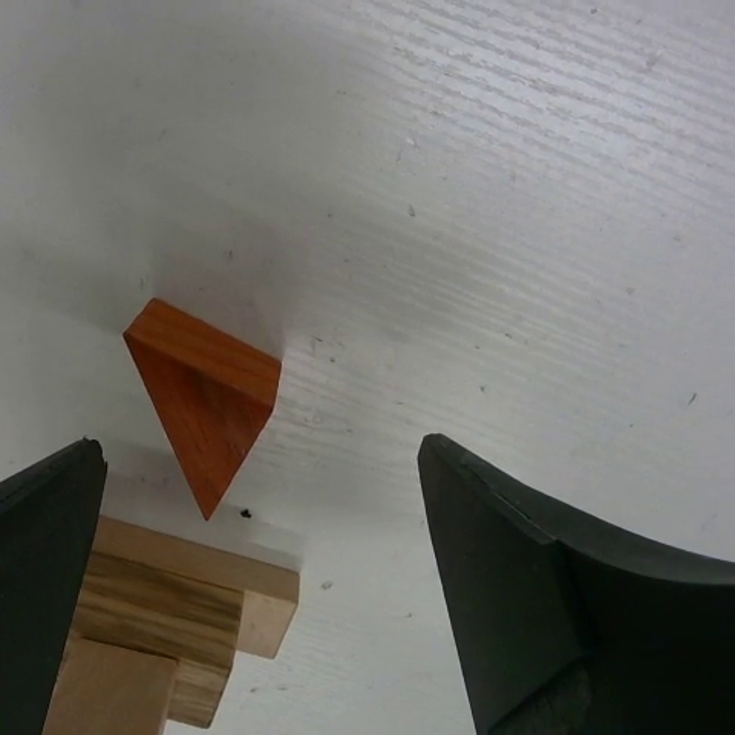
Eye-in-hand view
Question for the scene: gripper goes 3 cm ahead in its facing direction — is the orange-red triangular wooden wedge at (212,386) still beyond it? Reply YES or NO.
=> NO.
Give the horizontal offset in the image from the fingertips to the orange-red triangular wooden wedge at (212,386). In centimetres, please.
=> 1.2 cm left.
